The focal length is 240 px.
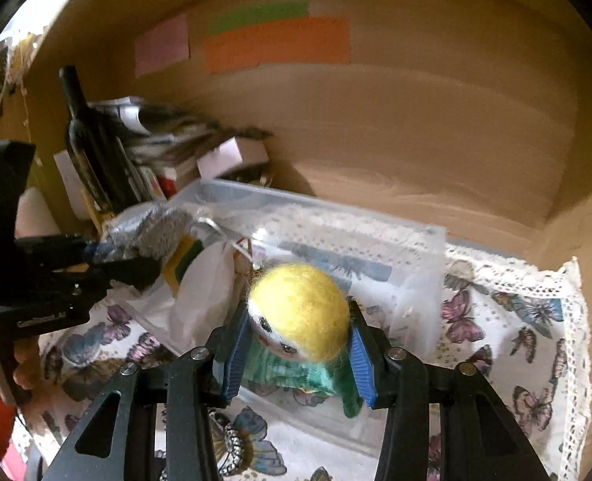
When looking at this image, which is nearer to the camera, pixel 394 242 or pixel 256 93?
pixel 394 242

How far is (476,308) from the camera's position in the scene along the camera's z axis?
0.18 m

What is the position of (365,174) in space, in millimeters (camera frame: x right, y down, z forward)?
(92, -89, 308)

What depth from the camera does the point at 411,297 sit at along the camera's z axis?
205 millimetres

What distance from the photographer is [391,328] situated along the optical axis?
18.7cm

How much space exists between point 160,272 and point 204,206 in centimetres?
13.3

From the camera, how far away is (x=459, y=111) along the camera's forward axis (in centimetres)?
20.5

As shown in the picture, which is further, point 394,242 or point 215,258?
point 394,242

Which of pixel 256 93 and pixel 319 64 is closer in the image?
pixel 319 64

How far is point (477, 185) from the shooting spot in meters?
0.25

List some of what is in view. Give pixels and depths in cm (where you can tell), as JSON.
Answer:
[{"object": "butterfly-print cloth", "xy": [519, 322]}, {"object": "clear plastic bin", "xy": [433, 239]}, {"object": "gloves", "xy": [160, 227], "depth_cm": 16.1}, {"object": "dark bottle", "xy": [81, 132]}]

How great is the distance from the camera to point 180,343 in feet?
0.42

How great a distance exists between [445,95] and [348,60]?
0.12 metres

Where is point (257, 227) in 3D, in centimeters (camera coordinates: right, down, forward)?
(-4.7, -1.6, 29.6)

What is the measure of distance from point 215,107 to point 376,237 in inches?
11.64

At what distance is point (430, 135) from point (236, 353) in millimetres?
295

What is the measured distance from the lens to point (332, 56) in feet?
0.74

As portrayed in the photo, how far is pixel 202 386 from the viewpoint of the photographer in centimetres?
6.3
